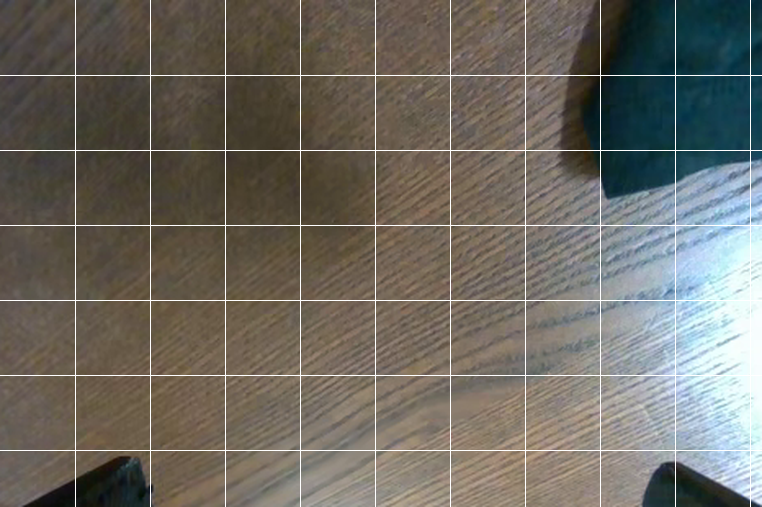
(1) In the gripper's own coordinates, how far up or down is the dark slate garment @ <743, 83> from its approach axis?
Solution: Up: 64mm.
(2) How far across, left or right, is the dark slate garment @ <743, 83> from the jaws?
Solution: Right: 92mm.
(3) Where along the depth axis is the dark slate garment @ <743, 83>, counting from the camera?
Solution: 140mm.
